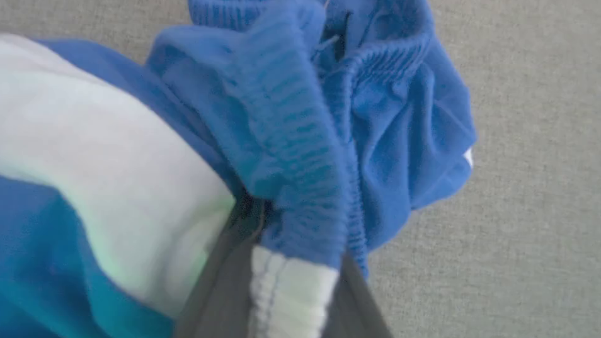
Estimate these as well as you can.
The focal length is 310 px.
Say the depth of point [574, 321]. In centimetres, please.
~17.0 centimetres.

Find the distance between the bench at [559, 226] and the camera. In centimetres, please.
~17.2 centimetres.

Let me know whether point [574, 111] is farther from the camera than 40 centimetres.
No.

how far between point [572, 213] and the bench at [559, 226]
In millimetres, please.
~11 millimetres.

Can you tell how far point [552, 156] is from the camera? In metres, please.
~0.175 metres.

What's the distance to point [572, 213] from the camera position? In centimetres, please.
~17.4 centimetres.

